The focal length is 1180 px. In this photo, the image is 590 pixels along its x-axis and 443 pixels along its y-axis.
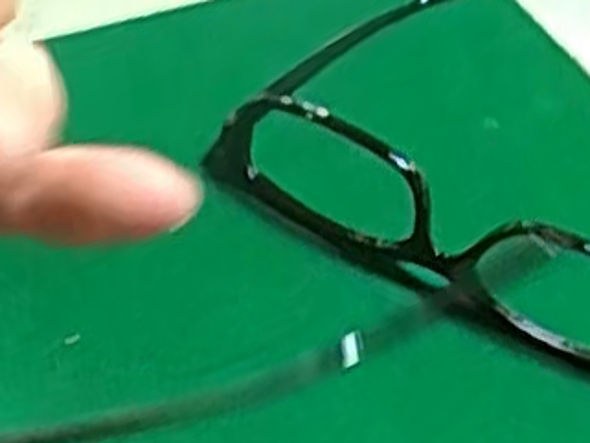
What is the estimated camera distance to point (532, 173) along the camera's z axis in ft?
1.264

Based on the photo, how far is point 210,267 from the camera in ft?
1.096

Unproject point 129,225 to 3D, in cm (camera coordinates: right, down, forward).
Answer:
(-2.4, 0.1, 17.0)

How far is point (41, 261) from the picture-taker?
315mm

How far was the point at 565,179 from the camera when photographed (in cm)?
38.5

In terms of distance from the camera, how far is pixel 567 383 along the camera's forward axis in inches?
12.82

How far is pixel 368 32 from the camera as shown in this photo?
1.354 feet

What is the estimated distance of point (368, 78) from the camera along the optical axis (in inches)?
15.63

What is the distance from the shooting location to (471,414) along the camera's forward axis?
1.037 feet

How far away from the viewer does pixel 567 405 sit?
0.322 m

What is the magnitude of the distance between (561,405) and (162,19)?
18.2 centimetres

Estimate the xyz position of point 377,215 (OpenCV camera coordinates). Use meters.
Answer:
(0.024, -0.002, 0.362)

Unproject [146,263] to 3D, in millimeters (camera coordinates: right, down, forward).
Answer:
(-41, 12, 323)
